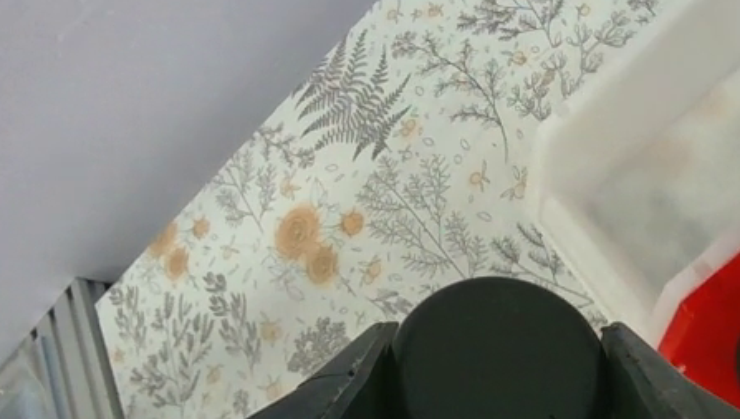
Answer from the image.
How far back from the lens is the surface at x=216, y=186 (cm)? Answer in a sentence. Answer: Measured from the camera, the surface at x=216, y=186 is 65.9 cm away.
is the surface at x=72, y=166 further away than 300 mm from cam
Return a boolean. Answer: true
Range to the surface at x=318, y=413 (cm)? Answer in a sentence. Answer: Looking through the camera, the surface at x=318, y=413 is about 9.4 cm away.
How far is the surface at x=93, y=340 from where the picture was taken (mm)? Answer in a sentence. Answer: Seen from the camera, the surface at x=93, y=340 lies at a depth of 699 mm.
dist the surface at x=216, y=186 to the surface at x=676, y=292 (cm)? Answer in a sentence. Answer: Measured in 3D, the distance from the surface at x=216, y=186 to the surface at x=676, y=292 is 45.2 cm.
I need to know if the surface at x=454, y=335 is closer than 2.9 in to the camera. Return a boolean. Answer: false
